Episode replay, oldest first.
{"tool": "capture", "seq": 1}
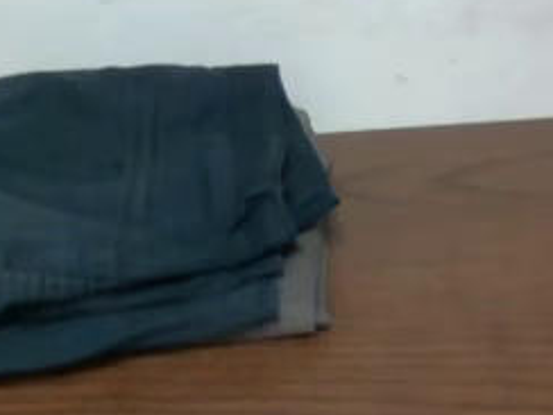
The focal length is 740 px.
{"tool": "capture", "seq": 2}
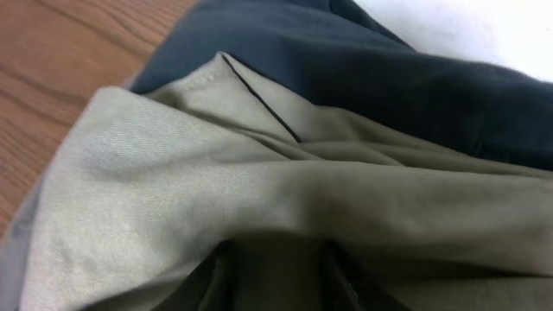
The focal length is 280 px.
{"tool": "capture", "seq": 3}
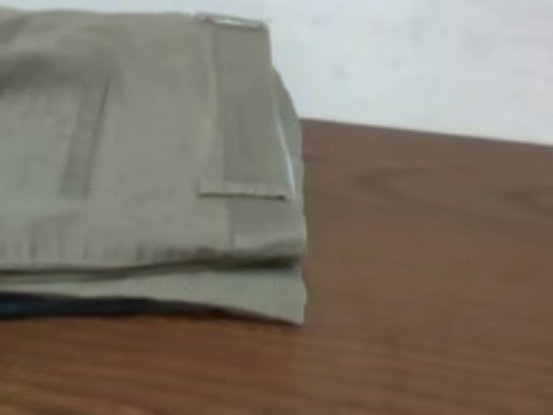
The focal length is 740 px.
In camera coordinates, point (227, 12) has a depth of 22.3in.
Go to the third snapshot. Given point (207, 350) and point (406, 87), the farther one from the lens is point (406, 87).
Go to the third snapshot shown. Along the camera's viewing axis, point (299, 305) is 14.9in out.
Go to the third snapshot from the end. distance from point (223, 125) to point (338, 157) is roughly 4.4in
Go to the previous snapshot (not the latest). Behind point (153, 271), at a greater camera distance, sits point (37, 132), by 4.2in.
